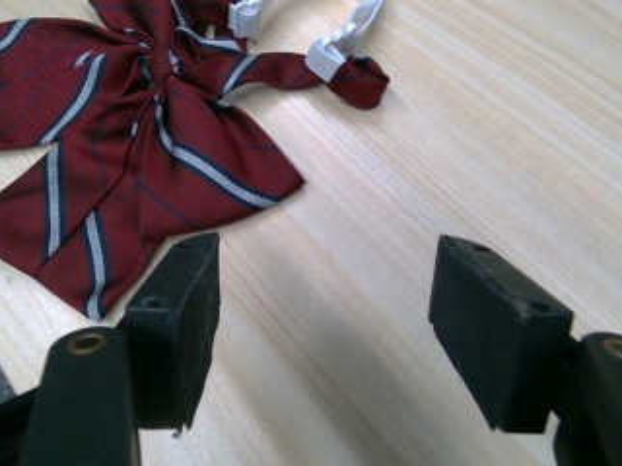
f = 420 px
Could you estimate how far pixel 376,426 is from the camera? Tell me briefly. Close to 12.7 cm.
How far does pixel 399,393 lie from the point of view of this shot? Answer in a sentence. The camera is 13.0 cm from pixel 399,393.
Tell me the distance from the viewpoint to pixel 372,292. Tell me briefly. Approximately 13.9 cm.
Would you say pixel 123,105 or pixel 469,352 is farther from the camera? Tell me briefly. Pixel 123,105, by depth.
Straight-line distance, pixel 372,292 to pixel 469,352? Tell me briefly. Roughly 5.5 cm in a straight line.
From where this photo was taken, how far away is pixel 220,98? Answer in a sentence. It's roughly 15.5 cm from the lens.
